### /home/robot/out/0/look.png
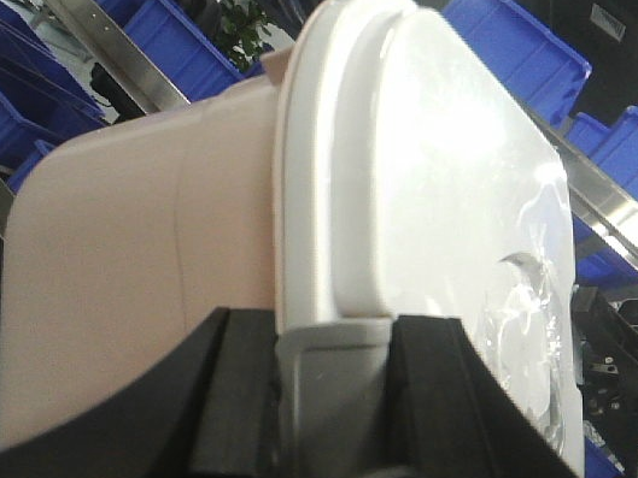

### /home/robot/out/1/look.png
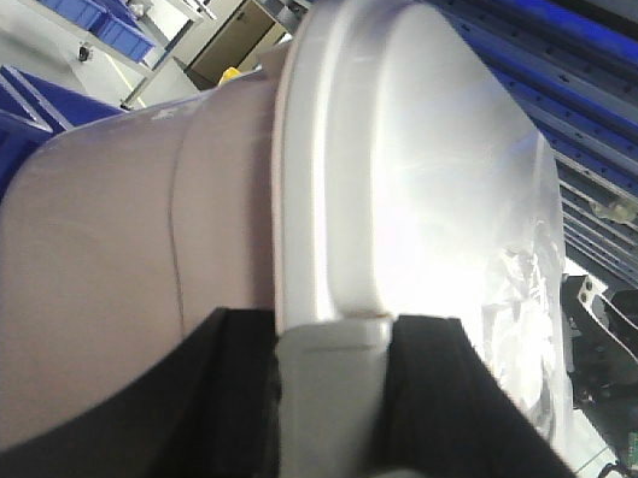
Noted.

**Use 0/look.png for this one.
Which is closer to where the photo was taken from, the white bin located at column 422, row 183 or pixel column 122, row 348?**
I'd say the white bin located at column 422, row 183.

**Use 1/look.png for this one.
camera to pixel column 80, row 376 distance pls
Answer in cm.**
16.3 cm.

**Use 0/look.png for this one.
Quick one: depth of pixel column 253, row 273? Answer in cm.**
Pixel column 253, row 273 sits about 14.3 cm away.

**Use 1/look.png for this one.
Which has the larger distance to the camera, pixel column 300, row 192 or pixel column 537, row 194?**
I'd go with pixel column 537, row 194.

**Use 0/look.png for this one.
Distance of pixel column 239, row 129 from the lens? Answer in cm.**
Around 14.8 cm.

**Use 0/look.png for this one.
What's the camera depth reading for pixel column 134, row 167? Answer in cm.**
Close to 17.2 cm.

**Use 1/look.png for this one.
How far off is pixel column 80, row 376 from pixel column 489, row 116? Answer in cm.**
Best guess: 14.7 cm.

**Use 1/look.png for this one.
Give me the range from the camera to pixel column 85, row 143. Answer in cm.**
Roughly 18.3 cm from the viewpoint.

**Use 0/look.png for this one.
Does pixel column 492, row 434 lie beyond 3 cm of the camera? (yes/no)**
Yes.

